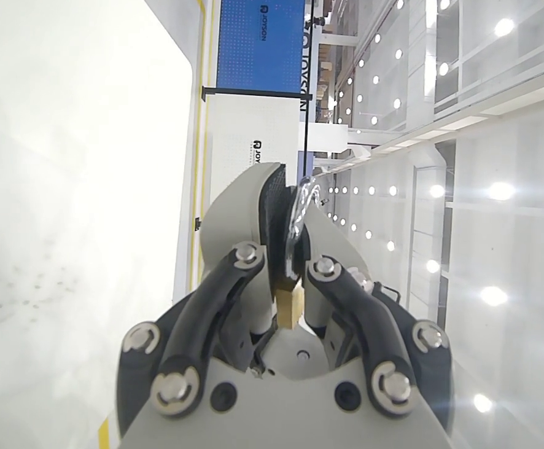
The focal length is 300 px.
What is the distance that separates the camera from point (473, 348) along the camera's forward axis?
6.59 metres

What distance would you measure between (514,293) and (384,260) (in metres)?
3.65

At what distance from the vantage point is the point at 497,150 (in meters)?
6.35

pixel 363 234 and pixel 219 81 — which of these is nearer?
pixel 219 81

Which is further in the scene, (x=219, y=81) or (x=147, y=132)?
(x=219, y=81)

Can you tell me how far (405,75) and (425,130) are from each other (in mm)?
2111

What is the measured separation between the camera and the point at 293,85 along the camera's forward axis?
3090mm

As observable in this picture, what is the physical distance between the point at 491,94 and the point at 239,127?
626.6cm

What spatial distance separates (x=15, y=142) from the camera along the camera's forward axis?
224mm

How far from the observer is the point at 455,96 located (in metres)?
6.84

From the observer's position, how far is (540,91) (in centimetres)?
476.1

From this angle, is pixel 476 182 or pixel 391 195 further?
pixel 391 195

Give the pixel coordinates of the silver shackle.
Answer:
[302,198]

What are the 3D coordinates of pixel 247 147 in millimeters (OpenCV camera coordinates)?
(-270, -861, 3234)

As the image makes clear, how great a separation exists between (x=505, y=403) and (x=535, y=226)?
3740 millimetres

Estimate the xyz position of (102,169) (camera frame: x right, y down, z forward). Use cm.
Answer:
(-19.8, -6.5, 34.8)

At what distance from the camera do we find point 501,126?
6.23m

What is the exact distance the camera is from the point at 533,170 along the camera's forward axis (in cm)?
552.0
